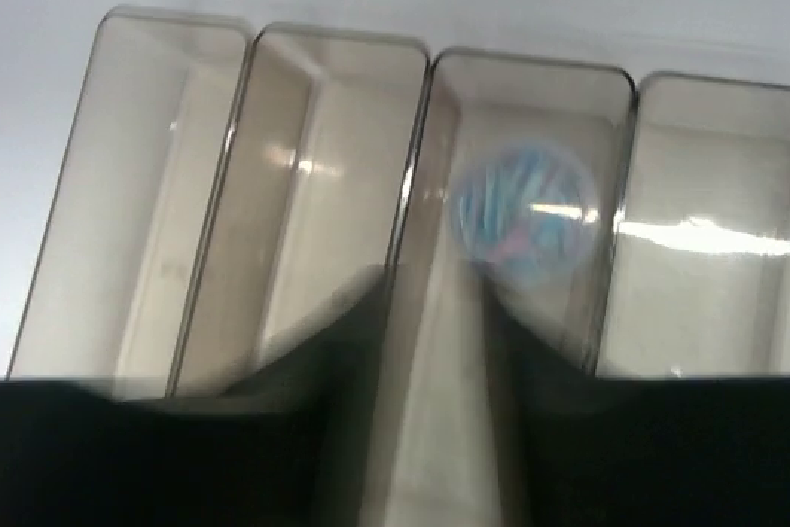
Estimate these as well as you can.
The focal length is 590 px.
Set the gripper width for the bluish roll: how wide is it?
Around 5.4 cm, I'd say.

